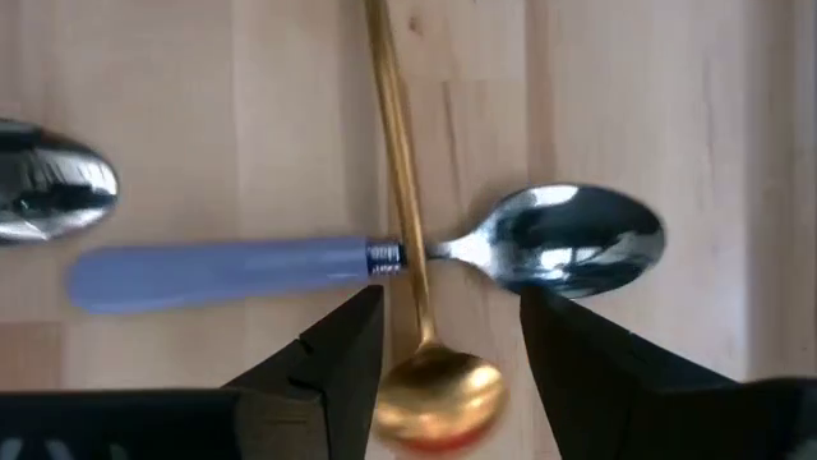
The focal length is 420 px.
From the lens, the gold spoon seen at (443, 394) is about eleven centimetres away.
